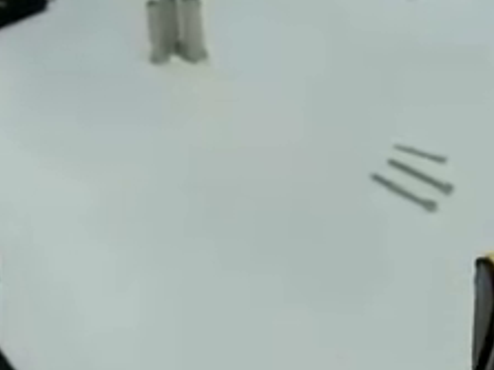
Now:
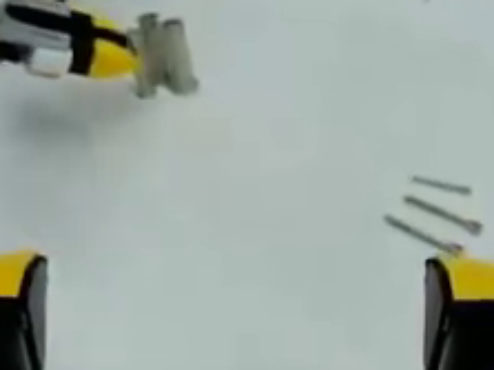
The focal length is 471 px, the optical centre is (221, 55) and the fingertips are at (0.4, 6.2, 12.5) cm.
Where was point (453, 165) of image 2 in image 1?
[435, 142]
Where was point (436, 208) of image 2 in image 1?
[415, 171]
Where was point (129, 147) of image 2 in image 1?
[142, 110]
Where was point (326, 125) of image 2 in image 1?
[323, 100]
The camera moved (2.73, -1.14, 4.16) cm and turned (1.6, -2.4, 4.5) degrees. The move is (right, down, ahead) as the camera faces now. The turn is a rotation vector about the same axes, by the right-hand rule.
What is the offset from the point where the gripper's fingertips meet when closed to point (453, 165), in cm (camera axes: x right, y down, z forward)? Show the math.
Same point in image 1: (435, 142)
Lens distortion: too large to triangulate
Depth ≈ 27.9 cm
Right of the camera ≈ 15.3 cm
Down from the camera ≈ 7.2 cm
Offset = (right, down, depth) - fingertips = (15.3, 7.2, 27.9) - (0.4, 6.2, 12.5) = (14.9, 1.0, 15.4) cm
Would the fingertips close on that exact spot? no
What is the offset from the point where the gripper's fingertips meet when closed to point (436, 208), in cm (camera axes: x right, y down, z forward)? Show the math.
Same point in image 1: (415, 171)
Lens distortion: too large to triangulate
Depth ≈ 25.0 cm
Right of the camera ≈ 12.9 cm
Down from the camera ≈ 9.1 cm
Offset = (right, down, depth) - fingertips = (12.9, 9.1, 25.0) - (0.4, 6.2, 12.5) = (12.5, 2.9, 12.5) cm
Would the fingertips close on that exact spot? no
